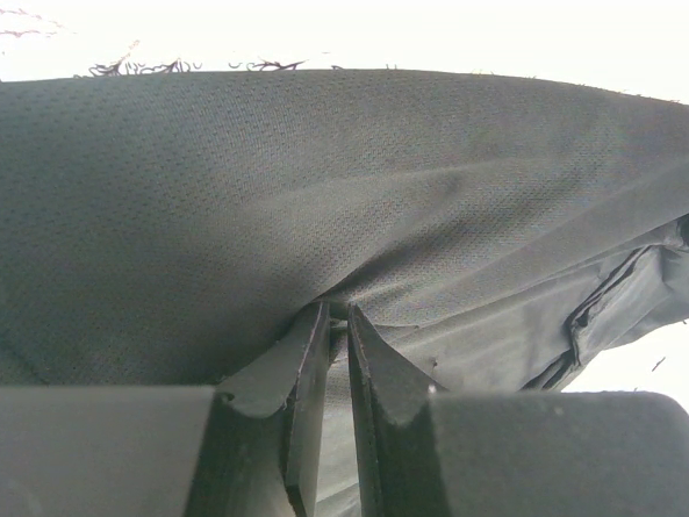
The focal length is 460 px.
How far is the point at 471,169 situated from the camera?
150mm

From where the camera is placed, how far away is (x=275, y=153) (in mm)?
104

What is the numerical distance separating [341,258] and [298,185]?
3.0 centimetres

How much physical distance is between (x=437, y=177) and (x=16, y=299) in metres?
0.113

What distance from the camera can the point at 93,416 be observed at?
3.3cm

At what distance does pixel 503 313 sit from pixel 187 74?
20.1 cm

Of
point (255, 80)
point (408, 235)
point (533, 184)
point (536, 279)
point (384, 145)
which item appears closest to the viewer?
point (255, 80)

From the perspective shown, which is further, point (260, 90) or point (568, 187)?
point (568, 187)

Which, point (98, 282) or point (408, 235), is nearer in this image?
point (98, 282)

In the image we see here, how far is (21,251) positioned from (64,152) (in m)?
0.022

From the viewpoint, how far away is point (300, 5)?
91 millimetres

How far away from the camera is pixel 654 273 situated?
1.163 ft

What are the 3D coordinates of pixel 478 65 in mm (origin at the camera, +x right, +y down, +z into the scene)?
(39, -56, 131)

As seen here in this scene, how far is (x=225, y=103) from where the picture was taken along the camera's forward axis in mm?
93

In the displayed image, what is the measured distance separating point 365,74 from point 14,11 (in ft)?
0.231

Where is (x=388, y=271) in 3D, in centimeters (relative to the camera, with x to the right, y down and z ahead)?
(1.5, 0.4, 15.1)

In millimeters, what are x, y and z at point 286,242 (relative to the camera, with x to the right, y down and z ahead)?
(-15, -4, 120)

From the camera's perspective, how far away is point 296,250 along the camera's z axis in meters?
0.123

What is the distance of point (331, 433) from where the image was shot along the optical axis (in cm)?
19.6

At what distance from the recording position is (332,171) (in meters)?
0.116

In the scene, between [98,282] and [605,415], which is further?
[98,282]

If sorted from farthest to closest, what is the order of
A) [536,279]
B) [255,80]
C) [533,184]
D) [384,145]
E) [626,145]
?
[536,279], [626,145], [533,184], [384,145], [255,80]

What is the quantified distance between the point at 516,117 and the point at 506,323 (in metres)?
0.137
